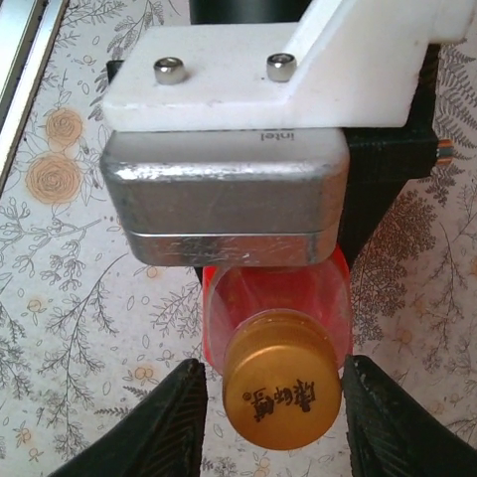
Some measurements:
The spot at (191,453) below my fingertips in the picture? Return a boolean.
true

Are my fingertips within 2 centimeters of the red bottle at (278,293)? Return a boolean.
false

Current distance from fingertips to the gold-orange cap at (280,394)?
0.6 centimeters

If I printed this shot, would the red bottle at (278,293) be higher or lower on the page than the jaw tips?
higher

